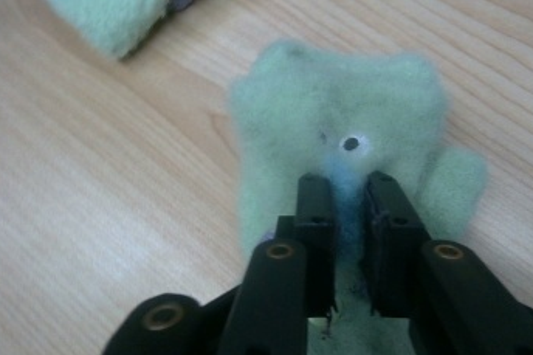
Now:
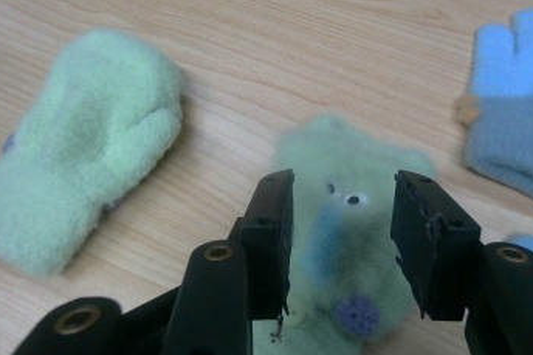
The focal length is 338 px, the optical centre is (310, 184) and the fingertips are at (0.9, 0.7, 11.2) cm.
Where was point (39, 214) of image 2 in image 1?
out of view
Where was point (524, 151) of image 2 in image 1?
out of view
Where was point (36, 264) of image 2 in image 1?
[102, 35]
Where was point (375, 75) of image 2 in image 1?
out of view
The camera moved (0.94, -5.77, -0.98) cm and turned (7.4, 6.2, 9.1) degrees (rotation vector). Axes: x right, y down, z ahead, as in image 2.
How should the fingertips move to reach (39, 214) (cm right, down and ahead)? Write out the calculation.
Same point in image 1: out of view, so can't triangulate
Depth by eye ≈ 13.4 cm
Right of the camera ≈ -10.9 cm
Down from the camera ≈ 1.2 cm
Offset = (right, down, depth) - fingertips = (-10.9, 1.2, 13.4) - (0.9, 0.7, 11.2) = (-11.8, 0.5, 2.2) cm
Would the fingertips close on that exact spot? no
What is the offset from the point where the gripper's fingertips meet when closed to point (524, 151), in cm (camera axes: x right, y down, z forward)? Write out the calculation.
Same point in image 1: out of view, so can't triangulate
Depth by eye ≈ 15.1 cm
Right of the camera = (x - centre x) × depth / focal length = (524 - 310) × 15.1 / 338 = 9.6 cm
Down from the camera = (y - centre y) × depth / focal length = (151 - 184) × 15.1 / 338 = -1.5 cm
Offset = (right, down, depth) - fingertips = (9.6, -1.5, 15.1) - (0.9, 0.7, 11.2) = (8.7, -2.2, 3.9) cm
Would the fingertips close on that exact spot? no
